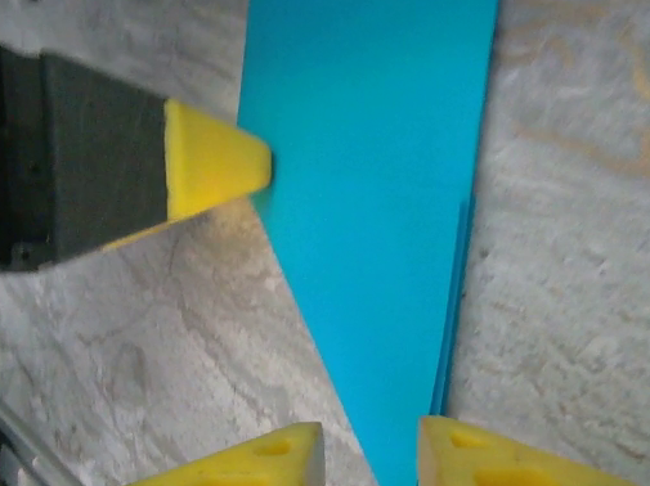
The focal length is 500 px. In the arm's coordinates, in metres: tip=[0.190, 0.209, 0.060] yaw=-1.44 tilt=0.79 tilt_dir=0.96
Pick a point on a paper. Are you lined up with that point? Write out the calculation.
Paper: pixel (371, 37)
Going straight down, the gripper lands at: (479, 395)
Error right in the picture ≈ -0.028 m
Error up in the picture ≈ 0.103 m
Picture right, in the arm's axes = (cos(yaw), sin(yaw)) = (cos(-1.44), sin(-1.44)) = (0.130, -0.991)
Picture up, in the arm's axes = (-sin(yaw), cos(yaw)) = (0.991, 0.130)
Move = error right · picture right + error up · picture up = -0.028 · (0.130, -0.991) + 0.103 · (0.991, 0.130) = (0.098, 0.041) m
New position = tip + move = (0.190, 0.209) + (0.098, 0.041) = (0.288, 0.250) m
Length of the move = √(0.098² + 0.041²) = 0.106 m
Lined up (within 0.02 m)? 0.106 ≥ 0.02, so no
